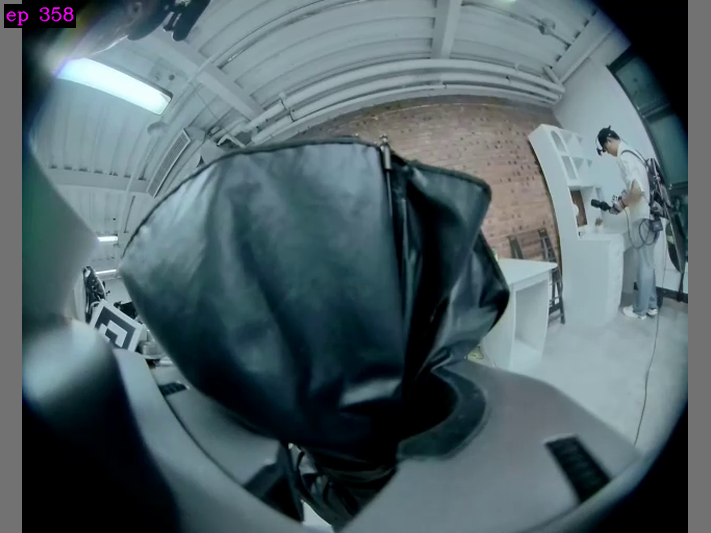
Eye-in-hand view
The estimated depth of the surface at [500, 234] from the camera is 111.6cm.
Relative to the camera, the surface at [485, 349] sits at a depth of 101.0cm.
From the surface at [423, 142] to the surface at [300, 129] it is 127.7cm.
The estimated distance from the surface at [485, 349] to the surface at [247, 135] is 304.0cm.
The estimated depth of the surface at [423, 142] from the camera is 116.3cm.
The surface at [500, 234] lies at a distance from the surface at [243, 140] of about 270.3cm.
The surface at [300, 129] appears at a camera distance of 132.9cm.
